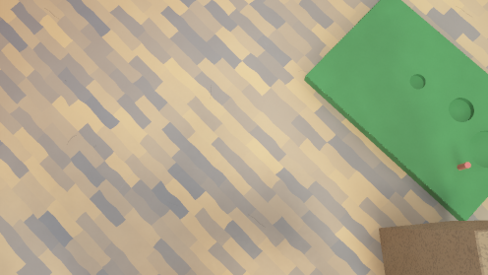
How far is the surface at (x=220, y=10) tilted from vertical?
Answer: About 90 degrees.
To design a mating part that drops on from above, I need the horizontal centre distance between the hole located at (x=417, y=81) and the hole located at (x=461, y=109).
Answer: About 4.0 centimetres.
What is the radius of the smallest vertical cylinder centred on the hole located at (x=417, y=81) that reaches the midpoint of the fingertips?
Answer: About 19.3 centimetres.
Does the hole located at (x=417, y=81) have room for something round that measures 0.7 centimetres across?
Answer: Yes.
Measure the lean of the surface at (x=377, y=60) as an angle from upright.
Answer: About 90 degrees.
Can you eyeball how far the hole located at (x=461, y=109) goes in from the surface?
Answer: About 0.5 centimetres.
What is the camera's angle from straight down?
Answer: About 12 degrees.
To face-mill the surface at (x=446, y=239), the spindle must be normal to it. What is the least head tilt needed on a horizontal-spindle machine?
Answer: About 0 degrees.
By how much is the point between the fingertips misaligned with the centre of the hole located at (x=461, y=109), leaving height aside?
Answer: About 20.4 centimetres.
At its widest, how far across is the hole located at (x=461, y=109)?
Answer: About 2.0 centimetres.
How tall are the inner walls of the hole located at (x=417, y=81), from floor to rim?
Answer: About 0.4 centimetres.
